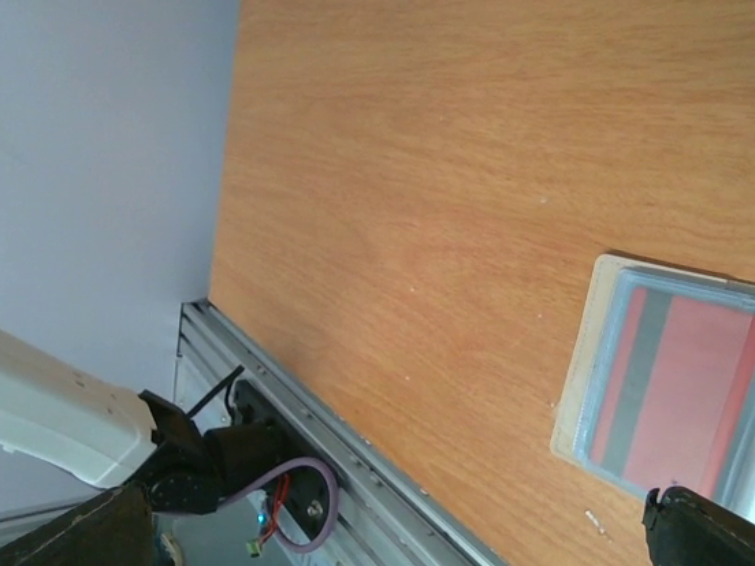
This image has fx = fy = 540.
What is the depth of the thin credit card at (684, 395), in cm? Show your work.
Real size: about 5.3 cm
Endpoints: (610, 376), (740, 411)
Apparent size = sqrt((740 - 610)^2 + (411 - 376)^2) = 135 px
Distance = focal length * real size / apparent size = 540 * 5.3 / 135 = 21.2 cm
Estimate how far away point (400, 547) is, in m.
0.385
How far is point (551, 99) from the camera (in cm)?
27.6
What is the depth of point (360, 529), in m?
0.420
